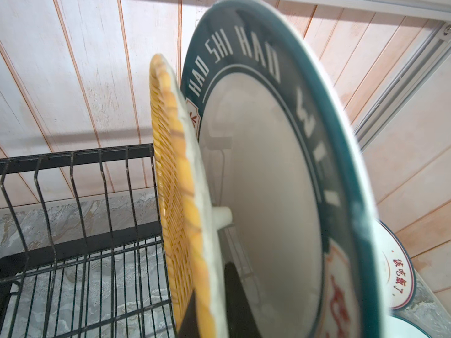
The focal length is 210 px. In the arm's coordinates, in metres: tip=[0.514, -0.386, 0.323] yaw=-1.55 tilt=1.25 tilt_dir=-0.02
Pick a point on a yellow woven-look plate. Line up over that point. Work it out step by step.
Yellow woven-look plate: at (190, 219)
Going straight down, the gripper lands at: (215, 278)
Offset right in the image ≈ -0.014 m
Offset up in the image ≈ 0.004 m
Image right, in the arm's axes = (cos(yaw), sin(yaw)) = (cos(-1.55), sin(-1.55)) = (0.021, -1.000)
Image up, in the arm's axes = (-sin(yaw), cos(yaw)) = (1.000, 0.021)
Move = offset right * image right + offset up * image up = -0.014 * (0.021, -1.000) + 0.004 * (1.000, 0.021) = (0.004, 0.014) m
Target = tip + move = (0.514, -0.386) + (0.004, 0.014) = (0.518, -0.372) m
Length of the move = sqrt(0.004^2 + 0.014^2) = 0.015 m
Lined up to begin with (within 0.02 m)? 0.015 < 0.02, so yes
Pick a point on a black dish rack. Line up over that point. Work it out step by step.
Black dish rack: at (130, 299)
Going straight down, the gripper lands at: (215, 278)
Offset right in the image ≈ -0.094 m
Offset up in the image ≈ 0.055 m, ignoring height (the point only appears below the landing spot because of the viewpoint)
Image right, in the arm's axes = (cos(yaw), sin(yaw)) = (cos(-1.55), sin(-1.55)) = (0.021, -1.000)
Image up, in the arm's axes = (-sin(yaw), cos(yaw)) = (1.000, 0.021)
Move = offset right * image right + offset up * image up = -0.094 * (0.021, -1.000) + 0.055 * (1.000, 0.021) = (0.053, 0.095) m
Target = tip + move = (0.514, -0.386) + (0.053, 0.095) = (0.567, -0.291) m
Length of the move = sqrt(0.053^2 + 0.095^2) = 0.109 m
Lined up to begin with (within 0.02 m)? 0.109 >= 0.02, so no
